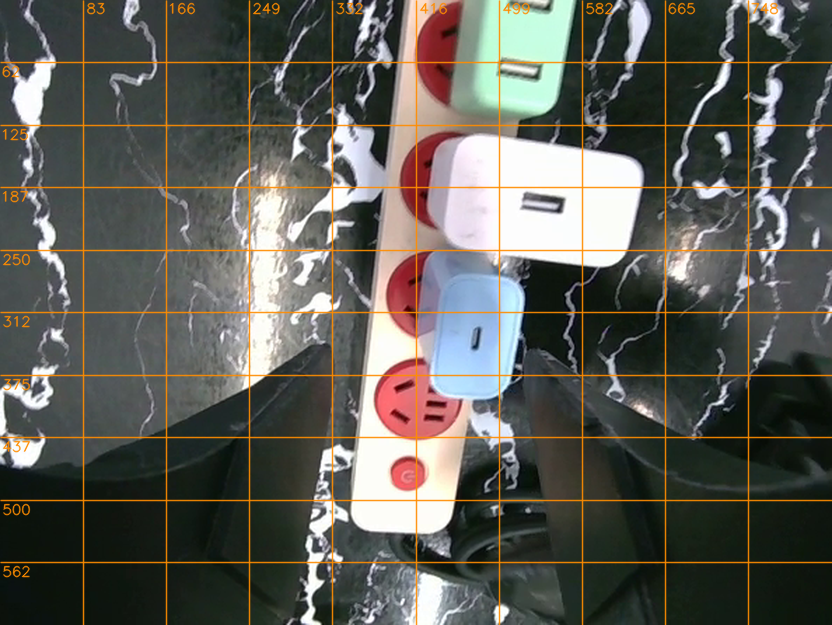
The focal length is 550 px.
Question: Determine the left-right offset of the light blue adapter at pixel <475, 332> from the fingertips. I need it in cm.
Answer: 1.4 centimetres right.

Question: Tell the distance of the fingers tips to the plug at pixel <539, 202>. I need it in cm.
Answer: 5.4 centimetres.

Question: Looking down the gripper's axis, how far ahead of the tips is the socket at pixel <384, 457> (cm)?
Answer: 1.6 centimetres.

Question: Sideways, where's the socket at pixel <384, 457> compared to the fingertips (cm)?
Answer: 2.0 centimetres left.

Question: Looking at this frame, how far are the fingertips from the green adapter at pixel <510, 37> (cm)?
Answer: 9.3 centimetres.

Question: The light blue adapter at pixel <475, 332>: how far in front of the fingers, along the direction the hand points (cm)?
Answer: 2.3 centimetres.

